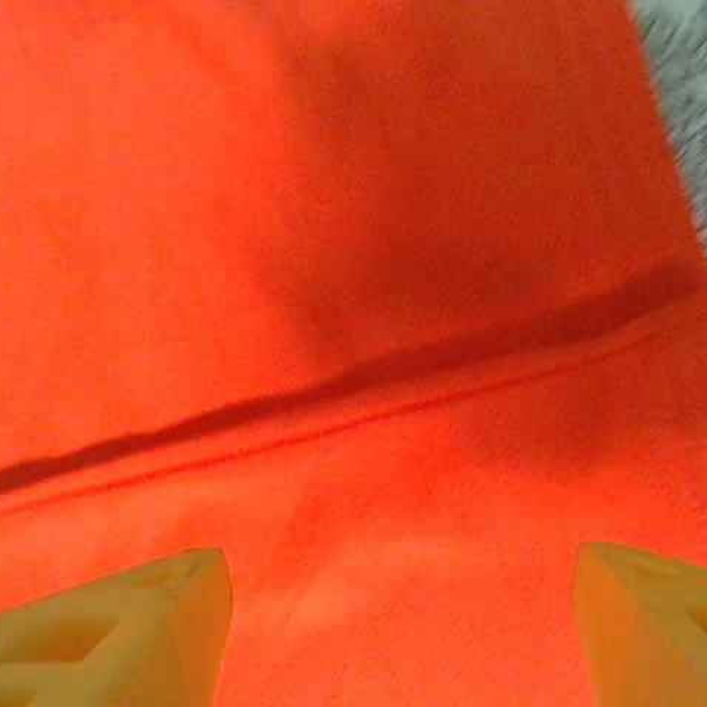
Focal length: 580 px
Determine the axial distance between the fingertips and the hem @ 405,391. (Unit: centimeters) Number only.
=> 5.9
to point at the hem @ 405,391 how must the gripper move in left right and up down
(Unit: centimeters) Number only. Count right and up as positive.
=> (+0.2, +0.1)
